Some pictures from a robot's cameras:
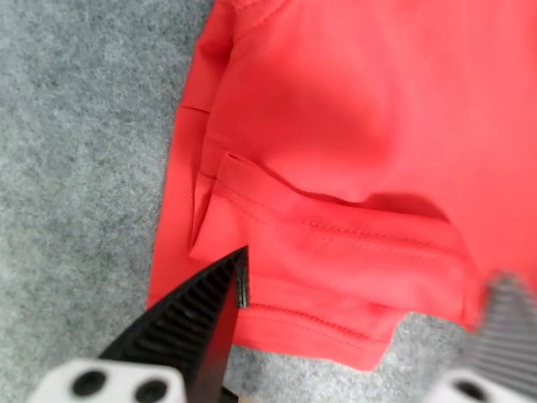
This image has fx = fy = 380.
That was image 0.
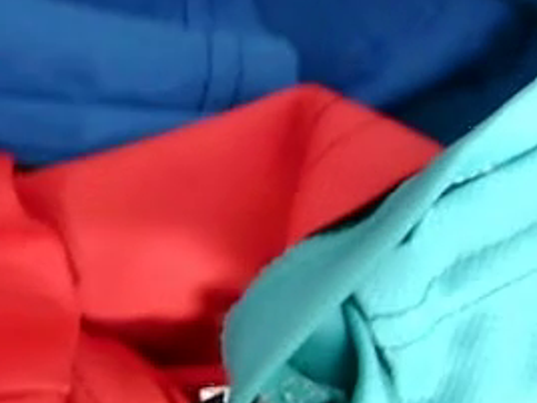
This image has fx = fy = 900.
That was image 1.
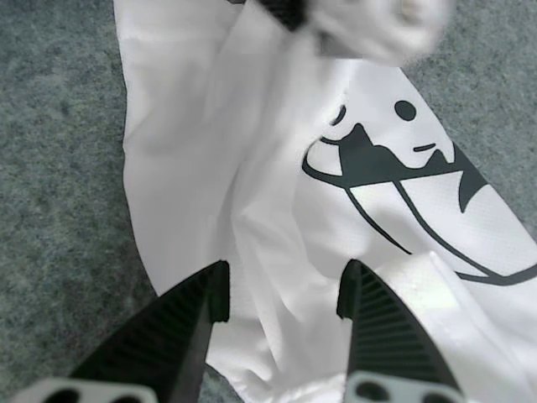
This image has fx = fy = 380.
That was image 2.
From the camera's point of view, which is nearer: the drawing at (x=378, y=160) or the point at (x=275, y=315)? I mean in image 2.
the point at (x=275, y=315)
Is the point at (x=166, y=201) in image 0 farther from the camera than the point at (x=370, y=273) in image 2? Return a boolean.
true
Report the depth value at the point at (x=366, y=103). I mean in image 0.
roughly 156 mm
